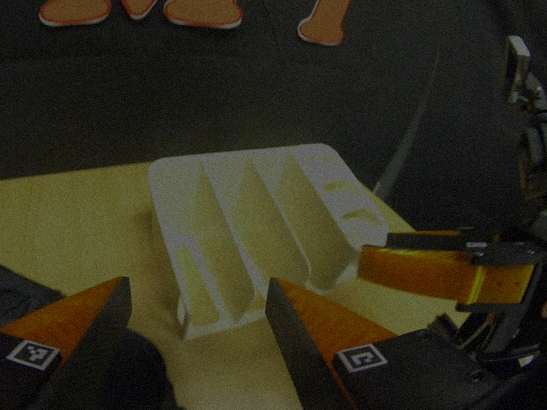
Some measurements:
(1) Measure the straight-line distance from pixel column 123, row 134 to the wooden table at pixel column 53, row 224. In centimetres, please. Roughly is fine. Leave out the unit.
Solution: 28
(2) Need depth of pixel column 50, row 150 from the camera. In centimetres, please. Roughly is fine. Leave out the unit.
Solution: 49
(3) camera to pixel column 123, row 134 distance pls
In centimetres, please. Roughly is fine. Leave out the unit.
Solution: 56
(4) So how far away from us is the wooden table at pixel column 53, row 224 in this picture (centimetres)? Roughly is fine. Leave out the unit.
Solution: 45
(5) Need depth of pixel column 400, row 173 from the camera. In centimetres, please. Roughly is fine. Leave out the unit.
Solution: 122
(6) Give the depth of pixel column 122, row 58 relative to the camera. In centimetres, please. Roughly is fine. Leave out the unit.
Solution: 41
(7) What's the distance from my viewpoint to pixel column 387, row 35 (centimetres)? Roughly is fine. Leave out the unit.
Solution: 69
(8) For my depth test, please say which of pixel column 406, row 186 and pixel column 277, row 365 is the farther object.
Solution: pixel column 406, row 186
